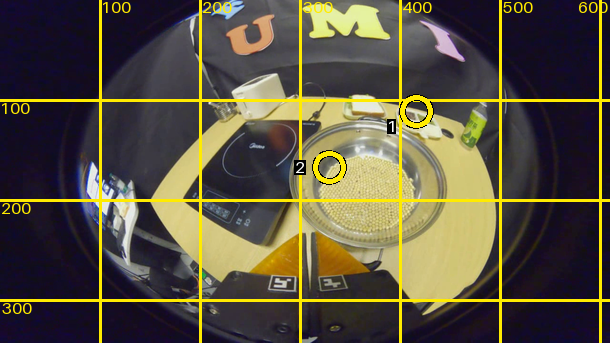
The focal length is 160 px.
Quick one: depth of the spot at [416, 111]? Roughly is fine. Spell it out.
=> seventeen inches
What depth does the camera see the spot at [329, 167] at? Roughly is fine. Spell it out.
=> thirteen inches
